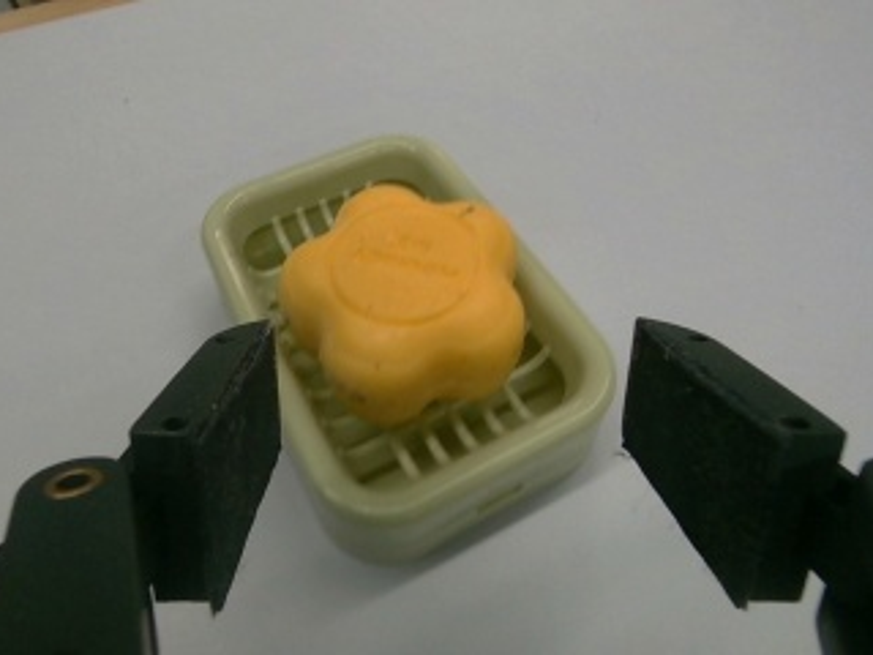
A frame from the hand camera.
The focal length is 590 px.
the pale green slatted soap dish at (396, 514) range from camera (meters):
0.13
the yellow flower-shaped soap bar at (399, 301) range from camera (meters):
0.14
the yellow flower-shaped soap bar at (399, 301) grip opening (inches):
2
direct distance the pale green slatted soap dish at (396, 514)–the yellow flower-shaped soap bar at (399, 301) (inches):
2
